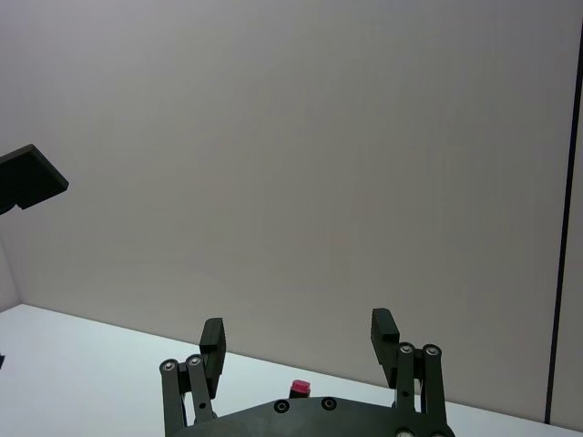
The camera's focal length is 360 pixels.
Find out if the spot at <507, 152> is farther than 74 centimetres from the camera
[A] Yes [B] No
B
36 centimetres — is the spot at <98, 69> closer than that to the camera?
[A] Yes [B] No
B
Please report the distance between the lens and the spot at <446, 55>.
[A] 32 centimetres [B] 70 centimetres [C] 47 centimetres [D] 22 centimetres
A
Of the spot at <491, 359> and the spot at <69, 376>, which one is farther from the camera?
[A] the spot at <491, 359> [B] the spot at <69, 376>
B
